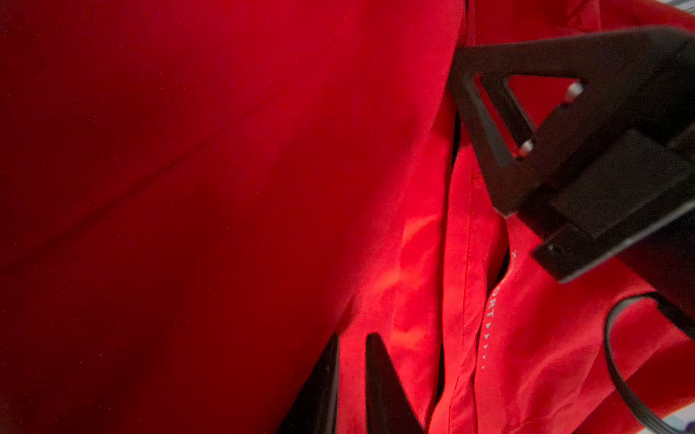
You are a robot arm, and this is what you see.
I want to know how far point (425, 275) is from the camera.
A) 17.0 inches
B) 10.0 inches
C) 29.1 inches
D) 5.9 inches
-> D)
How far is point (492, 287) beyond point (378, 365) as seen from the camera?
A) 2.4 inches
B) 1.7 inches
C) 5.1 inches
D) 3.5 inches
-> D)
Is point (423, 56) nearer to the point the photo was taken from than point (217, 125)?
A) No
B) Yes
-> A)
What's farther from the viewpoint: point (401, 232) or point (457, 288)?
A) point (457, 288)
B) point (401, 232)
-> A)
